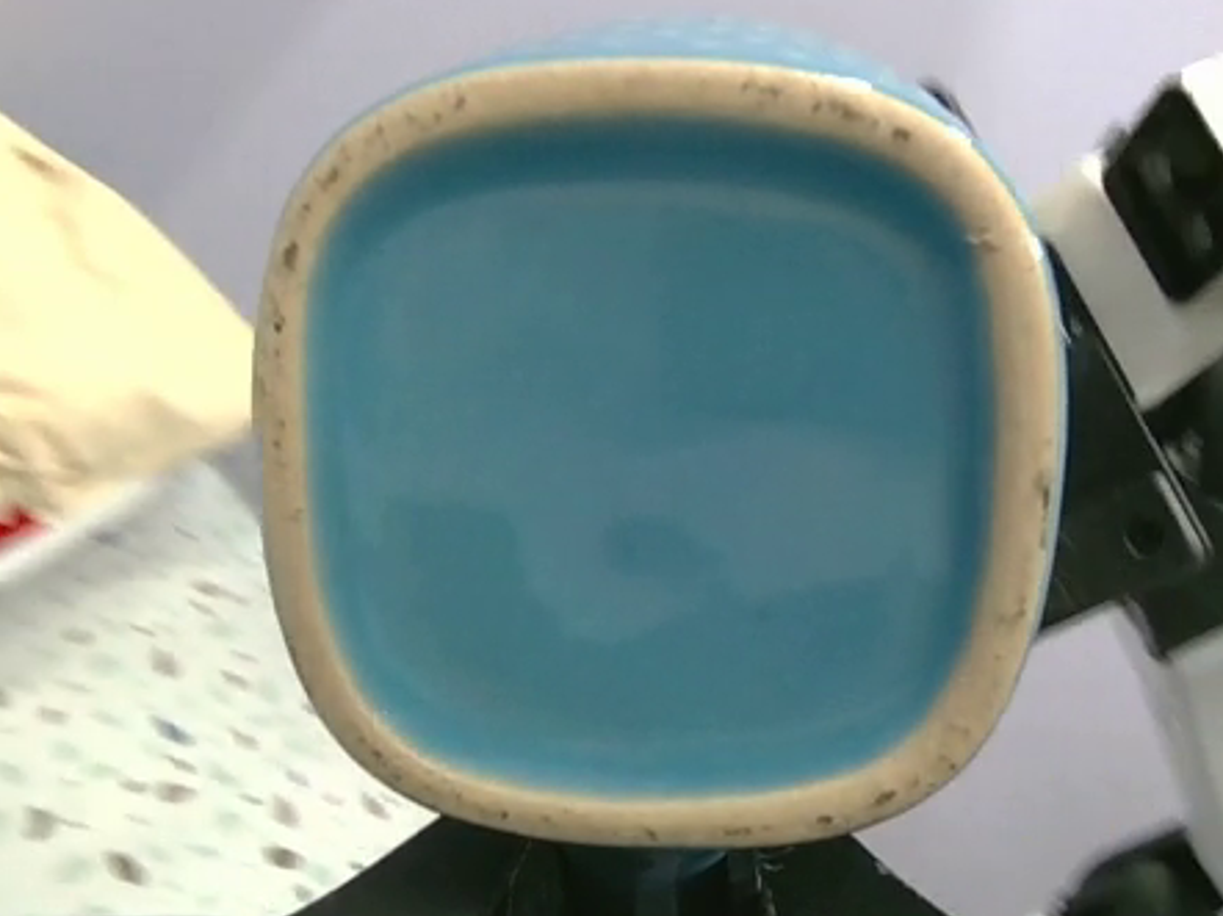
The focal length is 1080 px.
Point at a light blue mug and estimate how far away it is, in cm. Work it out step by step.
Pixel: (659, 330)
Opposite edges: (661, 26), (661, 845)
Apparent size = 845 - 26 = 819 px
Physical size: about 5.8 cm
Distance from the camera = focal length * physical size / apparent size = 1080 * 5.8 / 819 = 7.6 cm
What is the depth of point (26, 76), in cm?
69.4
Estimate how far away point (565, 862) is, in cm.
9.9
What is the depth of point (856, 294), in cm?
7.3
